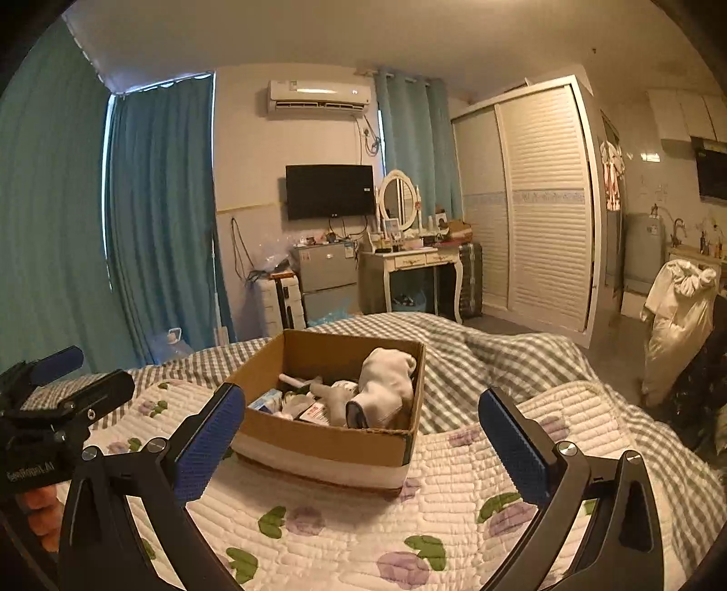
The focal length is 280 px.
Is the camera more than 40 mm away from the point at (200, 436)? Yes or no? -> yes
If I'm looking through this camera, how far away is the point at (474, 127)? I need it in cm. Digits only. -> 213.7
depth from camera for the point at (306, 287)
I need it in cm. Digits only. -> 182.0
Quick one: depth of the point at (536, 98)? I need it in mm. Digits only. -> 1406
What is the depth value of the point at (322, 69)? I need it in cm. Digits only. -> 181.1
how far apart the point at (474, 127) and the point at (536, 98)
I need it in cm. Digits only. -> 79.0
